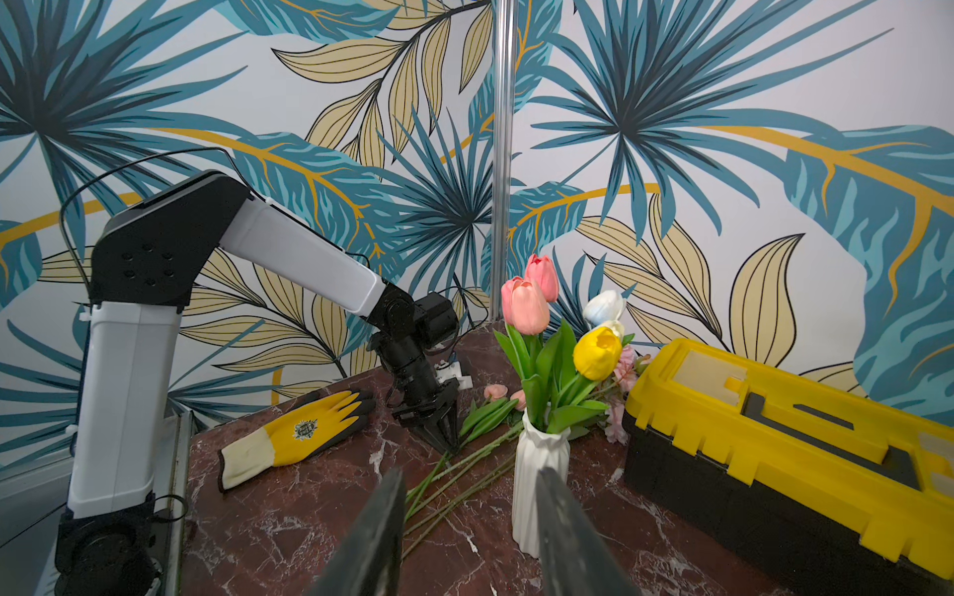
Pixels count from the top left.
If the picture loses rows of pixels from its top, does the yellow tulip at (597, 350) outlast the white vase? No.
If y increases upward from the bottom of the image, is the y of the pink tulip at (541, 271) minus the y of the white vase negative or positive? Positive.
